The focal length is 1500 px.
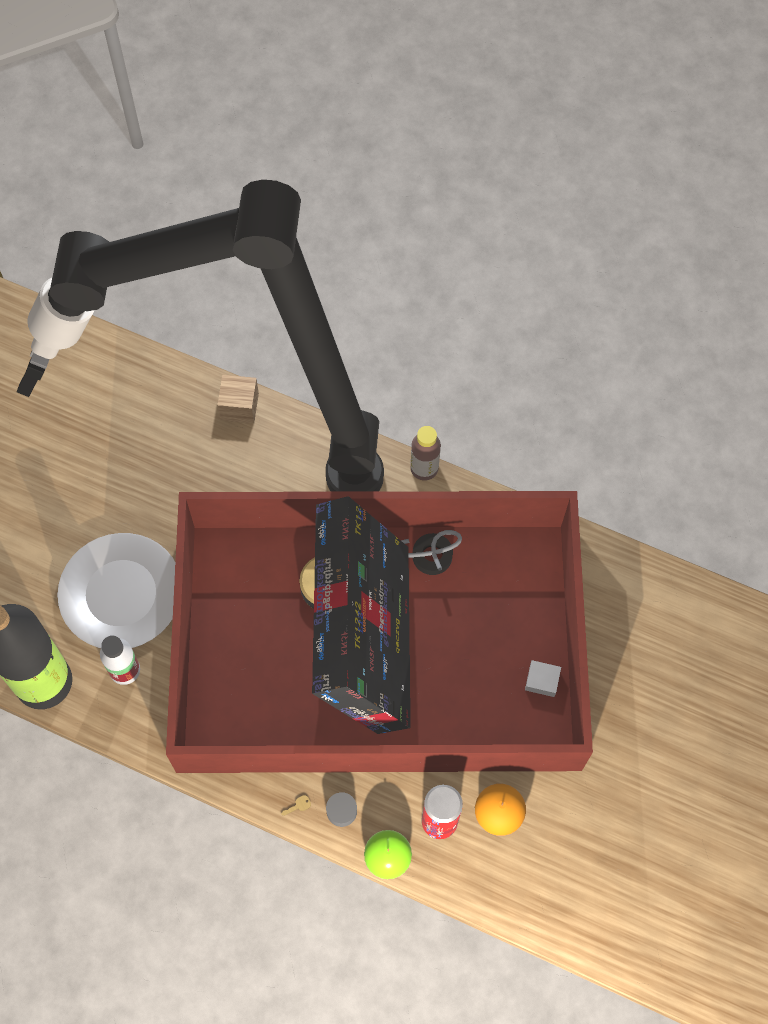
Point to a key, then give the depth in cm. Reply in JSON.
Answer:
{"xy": [299, 805], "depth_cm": 219.3}

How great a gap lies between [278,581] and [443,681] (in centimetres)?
30.0

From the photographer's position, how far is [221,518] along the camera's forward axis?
2323 millimetres

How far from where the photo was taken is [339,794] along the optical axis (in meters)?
2.176

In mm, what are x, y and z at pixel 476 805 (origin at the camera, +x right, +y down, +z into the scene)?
(133, 422, 2154)

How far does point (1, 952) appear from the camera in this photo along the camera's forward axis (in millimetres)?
2903

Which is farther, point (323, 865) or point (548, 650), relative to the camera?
point (323, 865)

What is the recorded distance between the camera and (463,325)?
11.275 feet

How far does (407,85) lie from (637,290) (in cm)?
78.5

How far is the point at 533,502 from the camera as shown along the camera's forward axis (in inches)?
89.41

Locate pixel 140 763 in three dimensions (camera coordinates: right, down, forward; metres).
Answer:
(-0.360, 0.372, 2.219)

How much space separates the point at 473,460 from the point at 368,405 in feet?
0.880

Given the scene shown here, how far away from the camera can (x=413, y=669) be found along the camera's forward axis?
227.4cm

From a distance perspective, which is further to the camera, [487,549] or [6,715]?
[6,715]

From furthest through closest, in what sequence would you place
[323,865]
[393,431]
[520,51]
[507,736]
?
[520,51]
[393,431]
[323,865]
[507,736]

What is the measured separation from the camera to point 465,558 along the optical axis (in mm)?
2343

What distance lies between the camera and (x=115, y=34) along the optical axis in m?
3.243

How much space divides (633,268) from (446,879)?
5.907 feet
